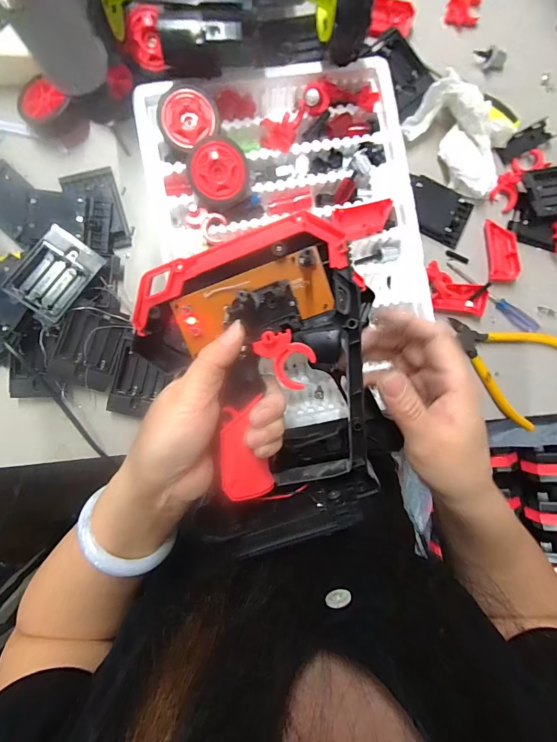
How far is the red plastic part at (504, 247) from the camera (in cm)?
39.5
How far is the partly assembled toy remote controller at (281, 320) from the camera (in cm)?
23.2
